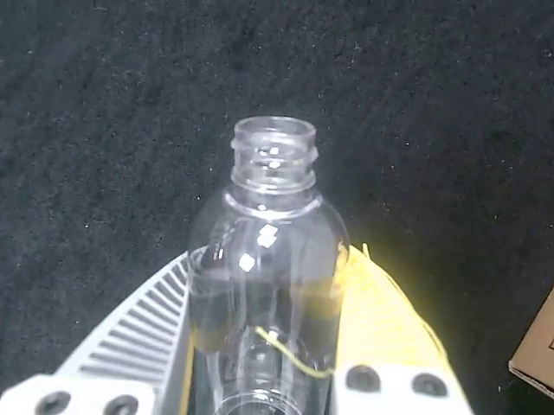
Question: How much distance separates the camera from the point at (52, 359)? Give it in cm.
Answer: 16.1 cm

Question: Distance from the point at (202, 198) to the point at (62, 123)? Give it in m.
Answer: 0.066 m

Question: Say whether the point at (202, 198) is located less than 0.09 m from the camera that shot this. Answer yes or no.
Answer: no

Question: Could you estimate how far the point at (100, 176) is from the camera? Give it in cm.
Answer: 16.5 cm

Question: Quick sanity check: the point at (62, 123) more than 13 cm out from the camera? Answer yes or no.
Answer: yes

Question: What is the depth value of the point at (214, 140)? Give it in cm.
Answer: 16.7 cm

